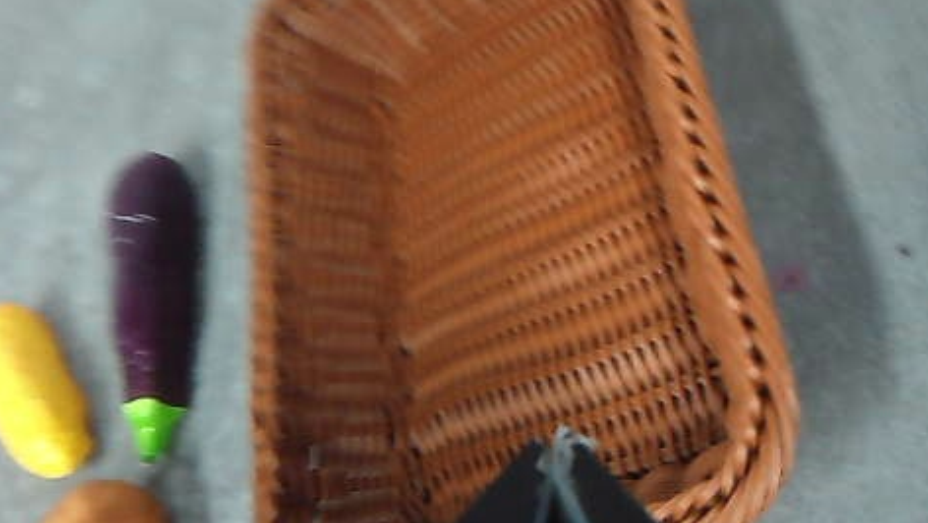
Input: With respect to the corn cob, does a leftward slide of the gripper in the camera image move it away from it or toward it?
Output: toward it
Input: Sideways bump of the corn cob with the gripper: leading edge is right or left, camera view?
Output: left
